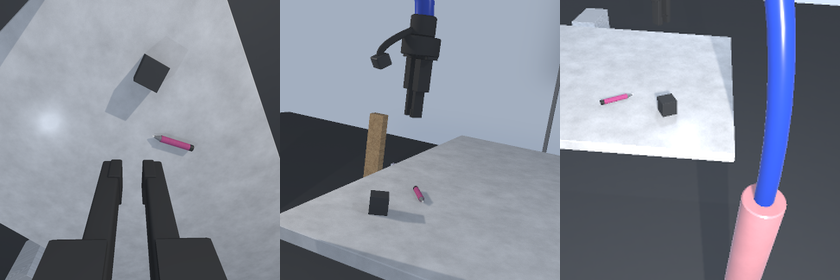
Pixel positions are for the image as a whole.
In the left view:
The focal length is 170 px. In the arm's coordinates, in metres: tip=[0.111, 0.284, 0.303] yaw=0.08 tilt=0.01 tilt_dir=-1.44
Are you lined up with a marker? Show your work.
Marker: pixel (174, 142)
Where the gripper would land: (133, 94)
Error right in the image ≈ 0.090 m
Error up in the image ≈ -0.098 m
Image right, in the arm's axes = (cos(yaw), sin(yaw)) = (cos(0.08), sin(0.08)) = (0.997, 0.080)
Image up, in the arm's axes = (-sin(yaw), cos(yaw)) = (-0.080, 0.997)
Move = error right × image right + error up × image up = 0.090 × (0.997, 0.080) + (-0.098) × (-0.080, 0.997) = (0.098, -0.091) m
Target = tip + move = (0.111, 0.284) + (0.098, -0.091) = (0.209, 0.193) m
Length of the move = √(0.098² + (-0.091)²) = 0.134 m
Lined up (within 0.02 m)? 0.134 ≥ 0.02, so no
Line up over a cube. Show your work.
Cube: pixel (150, 73)
Where the gripper would land: (133, 94)
Error right in the image ≈ 0.028 m
Error up in the image ≈ 0.044 m
Image right, in the arm's axes = (cos(yaw), sin(yaw)) = (cos(0.08), sin(0.08)) = (0.997, 0.080)
Image up, in the arm's axes = (-sin(yaw), cos(yaw)) = (-0.080, 0.997)
Move = error right × image right + error up × image up = 0.028 × (0.997, 0.080) + 0.044 × (-0.080, 0.997) = (0.024, 0.046) m
Target = tip + move = (0.111, 0.284) + (0.024, 0.046) = (0.135, 0.330) m
Length of the move = √(0.024² + 0.046²) = 0.052 m
Lined up to begin with (within 0.02 m)? 0.052 ≥ 0.02, so no
